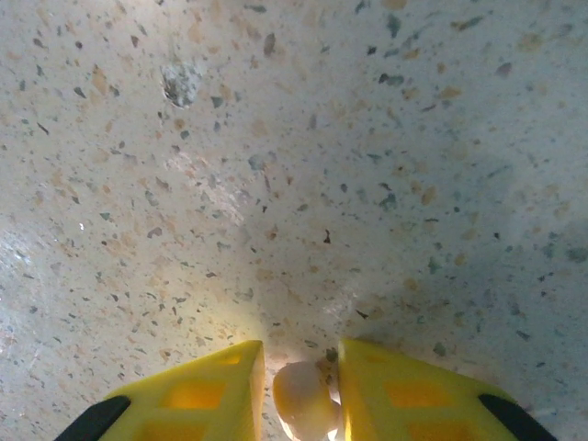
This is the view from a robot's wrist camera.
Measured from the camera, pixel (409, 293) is 8 cm away.
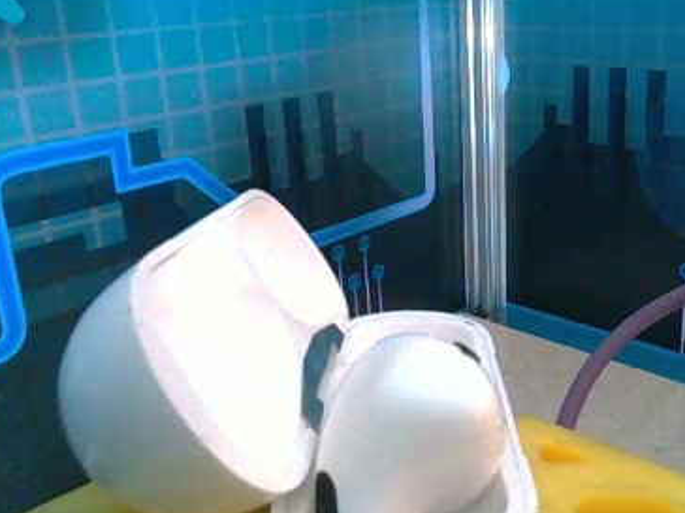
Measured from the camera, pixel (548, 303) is 90 cm away.
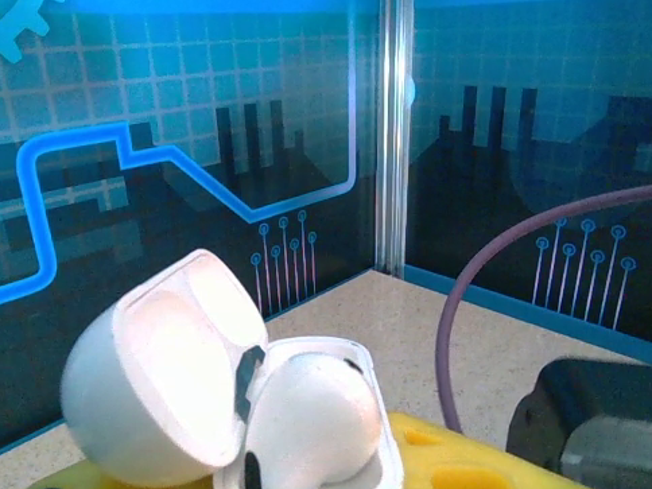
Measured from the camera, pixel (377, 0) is 78 cm away.
